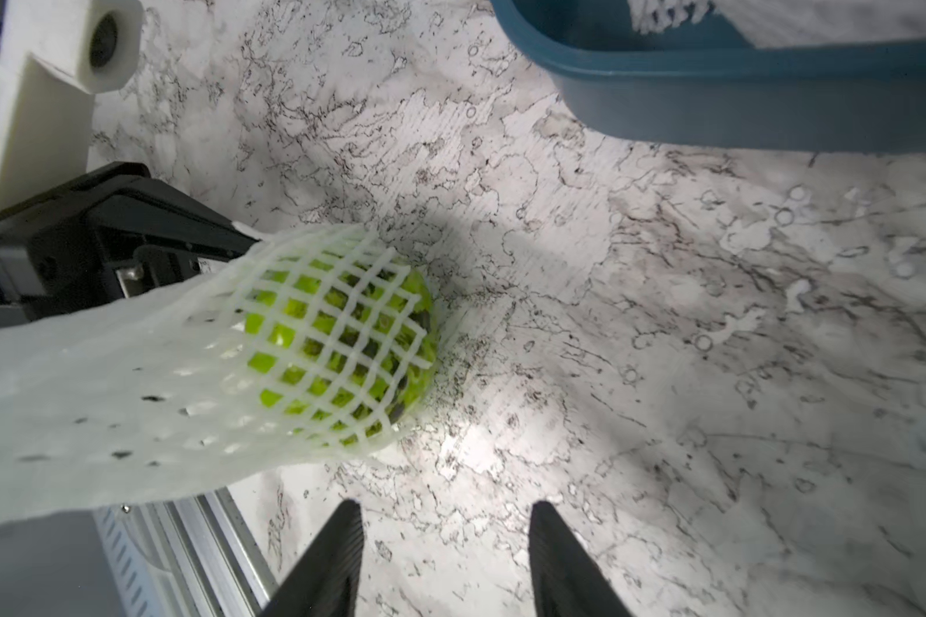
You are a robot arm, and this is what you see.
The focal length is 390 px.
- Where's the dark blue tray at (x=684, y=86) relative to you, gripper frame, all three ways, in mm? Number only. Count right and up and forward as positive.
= 61, 90, 54
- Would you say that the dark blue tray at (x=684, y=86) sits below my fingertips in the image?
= no
